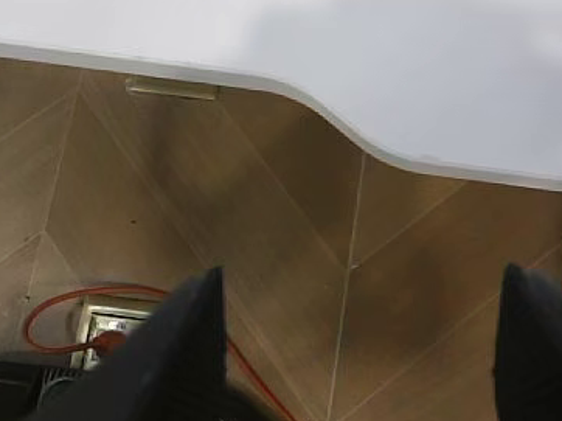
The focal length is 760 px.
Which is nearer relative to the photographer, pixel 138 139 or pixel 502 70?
pixel 502 70

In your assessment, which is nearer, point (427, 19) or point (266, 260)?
point (427, 19)

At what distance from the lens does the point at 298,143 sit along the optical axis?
44.79 inches

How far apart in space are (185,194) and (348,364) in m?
0.341

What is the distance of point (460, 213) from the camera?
109.2cm

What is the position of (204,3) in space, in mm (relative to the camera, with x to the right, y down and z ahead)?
(-29, -79, 294)

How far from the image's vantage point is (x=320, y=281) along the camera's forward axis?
109.9 centimetres

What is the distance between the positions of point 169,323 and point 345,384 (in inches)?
39.40

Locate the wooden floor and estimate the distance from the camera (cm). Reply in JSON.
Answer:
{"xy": [5, 180], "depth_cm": 116.9}

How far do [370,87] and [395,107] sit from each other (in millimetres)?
12

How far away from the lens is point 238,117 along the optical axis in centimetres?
115.5

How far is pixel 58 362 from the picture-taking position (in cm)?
109.5

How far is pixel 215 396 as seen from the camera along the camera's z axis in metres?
0.116

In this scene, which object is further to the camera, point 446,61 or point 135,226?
point 135,226

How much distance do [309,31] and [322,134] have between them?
848 millimetres

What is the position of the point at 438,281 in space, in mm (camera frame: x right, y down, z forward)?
(225, 103, 1081)

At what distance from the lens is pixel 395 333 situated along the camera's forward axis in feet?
3.531

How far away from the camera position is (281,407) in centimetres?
107.7
